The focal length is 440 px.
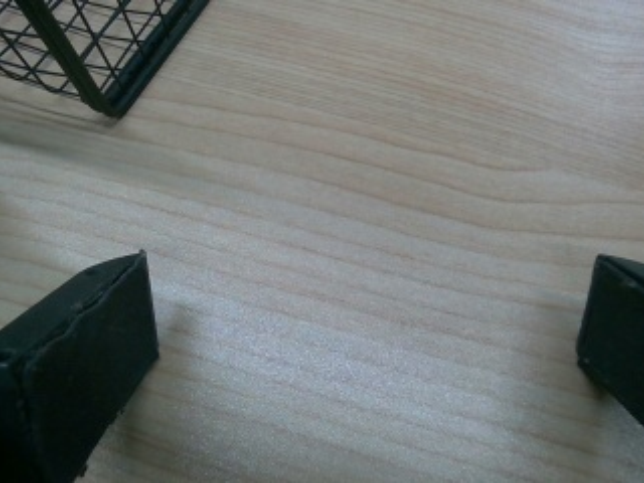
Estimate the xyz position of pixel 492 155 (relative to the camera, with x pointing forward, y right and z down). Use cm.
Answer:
(11.9, 4.7, -2.3)

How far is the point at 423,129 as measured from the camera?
123mm

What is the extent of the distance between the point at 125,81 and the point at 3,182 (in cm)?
4.3

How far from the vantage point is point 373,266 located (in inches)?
4.14

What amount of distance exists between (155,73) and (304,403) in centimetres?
10.7

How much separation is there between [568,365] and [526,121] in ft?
0.225

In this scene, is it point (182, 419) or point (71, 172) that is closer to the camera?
point (182, 419)

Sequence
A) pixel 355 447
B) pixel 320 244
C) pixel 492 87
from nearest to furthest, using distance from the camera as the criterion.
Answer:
pixel 355 447, pixel 320 244, pixel 492 87

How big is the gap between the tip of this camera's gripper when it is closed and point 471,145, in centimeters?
4.6

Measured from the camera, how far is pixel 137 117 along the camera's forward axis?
12.7 cm

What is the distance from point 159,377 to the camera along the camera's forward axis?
0.311 feet

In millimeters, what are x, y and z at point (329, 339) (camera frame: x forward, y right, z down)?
(98, 2, 22)

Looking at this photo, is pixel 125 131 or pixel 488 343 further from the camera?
pixel 125 131

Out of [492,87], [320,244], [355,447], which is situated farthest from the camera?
[492,87]

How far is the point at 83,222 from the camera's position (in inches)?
4.41

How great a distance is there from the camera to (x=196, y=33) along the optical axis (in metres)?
0.143

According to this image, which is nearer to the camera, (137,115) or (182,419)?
(182,419)

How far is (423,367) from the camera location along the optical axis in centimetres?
9.5

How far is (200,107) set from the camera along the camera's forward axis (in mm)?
129

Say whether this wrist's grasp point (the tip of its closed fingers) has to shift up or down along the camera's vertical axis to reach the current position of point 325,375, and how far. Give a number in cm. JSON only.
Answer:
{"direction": "down", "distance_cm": 2.2}

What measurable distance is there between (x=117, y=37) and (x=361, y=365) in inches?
5.07

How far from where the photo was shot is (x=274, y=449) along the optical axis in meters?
0.088

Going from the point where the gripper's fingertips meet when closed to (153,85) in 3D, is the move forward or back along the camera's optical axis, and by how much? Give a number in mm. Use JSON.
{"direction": "forward", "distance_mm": 21}

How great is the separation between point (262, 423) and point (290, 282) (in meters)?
0.031

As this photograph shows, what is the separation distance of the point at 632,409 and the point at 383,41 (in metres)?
0.119

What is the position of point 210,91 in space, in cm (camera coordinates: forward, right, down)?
(13.1, -3.3, -4.5)

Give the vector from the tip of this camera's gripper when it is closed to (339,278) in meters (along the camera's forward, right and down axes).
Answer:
(-0.008, -0.006, 0.002)
